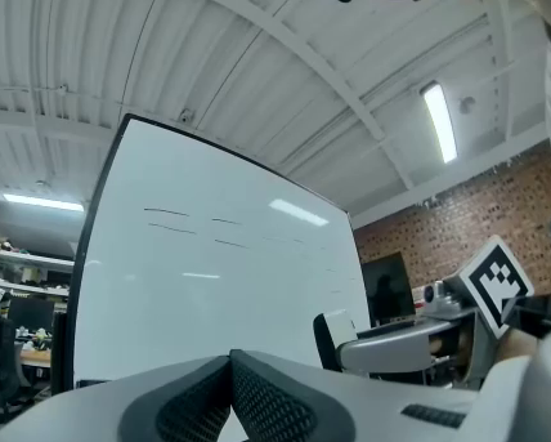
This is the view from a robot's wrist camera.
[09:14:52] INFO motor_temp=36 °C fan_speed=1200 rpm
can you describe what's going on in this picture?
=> it's a view looking up from a gripper at a big board with a few short dark lines on it, in a room with a beamed ceiling and strip lights. on the right there's some robotic-looking equipment with a patterned marker in front of a brick wall, and on the left there are shelves and a cluttered work area.
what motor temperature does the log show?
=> the log shows a motor temperature of 36 °C.
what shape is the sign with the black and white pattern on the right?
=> it's a square, tilted so it looks like a diamond.
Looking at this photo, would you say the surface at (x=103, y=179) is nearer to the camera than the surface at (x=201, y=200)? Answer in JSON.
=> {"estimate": true}
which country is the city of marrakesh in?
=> marrakesh is in morocco.
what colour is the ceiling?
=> the ceiling is white.
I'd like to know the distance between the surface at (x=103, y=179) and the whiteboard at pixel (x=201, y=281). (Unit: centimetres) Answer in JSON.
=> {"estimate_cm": 33.4}
